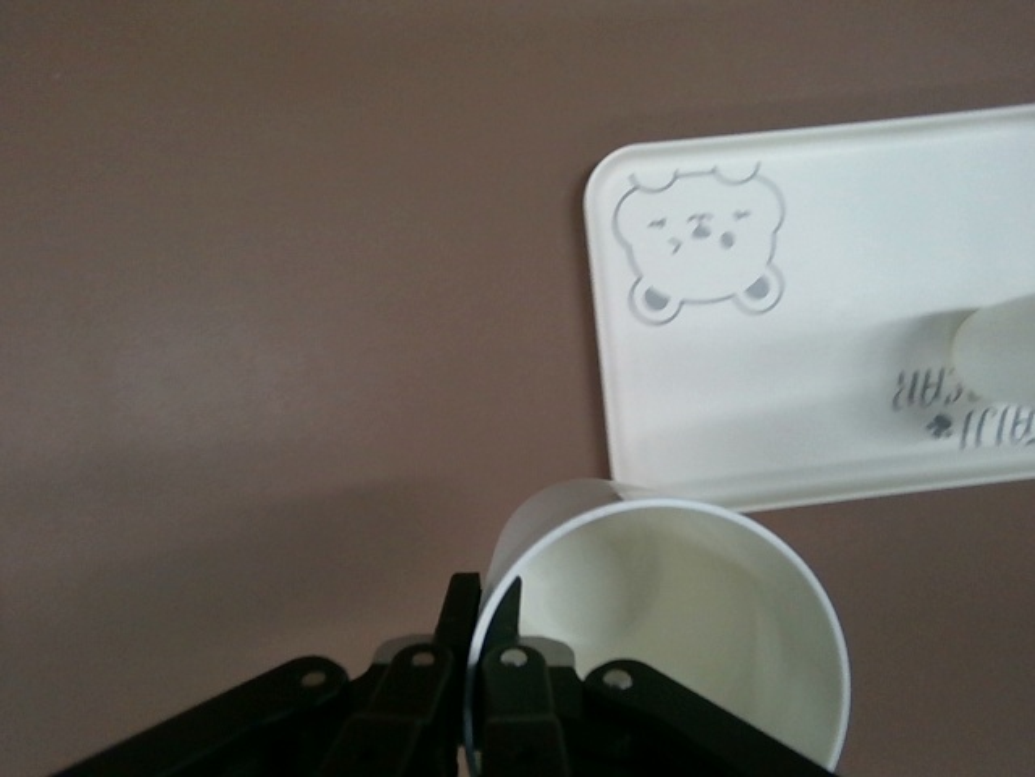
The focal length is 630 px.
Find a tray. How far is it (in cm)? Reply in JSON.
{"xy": [788, 275], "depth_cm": 37.8}
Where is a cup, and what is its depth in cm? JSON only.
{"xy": [681, 586], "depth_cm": 19.9}
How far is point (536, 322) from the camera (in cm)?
37.6
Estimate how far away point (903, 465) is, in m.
0.385
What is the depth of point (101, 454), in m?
0.372
